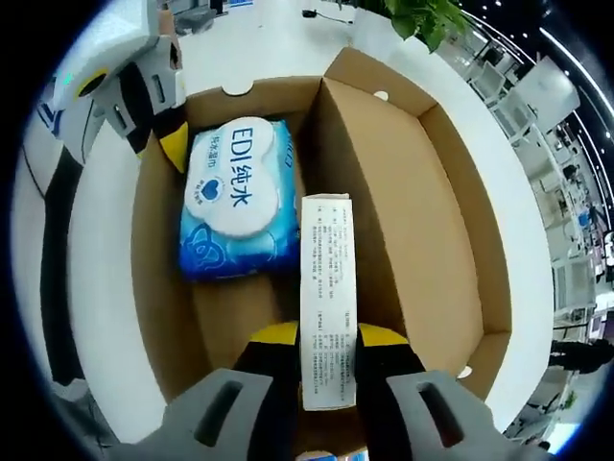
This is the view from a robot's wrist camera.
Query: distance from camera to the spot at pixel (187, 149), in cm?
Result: That's 15.0 cm.
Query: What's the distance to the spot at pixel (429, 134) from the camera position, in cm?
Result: It's 21.0 cm away.
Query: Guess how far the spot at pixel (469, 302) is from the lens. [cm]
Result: Looks like 15.3 cm.
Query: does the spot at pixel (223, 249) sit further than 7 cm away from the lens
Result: Yes.
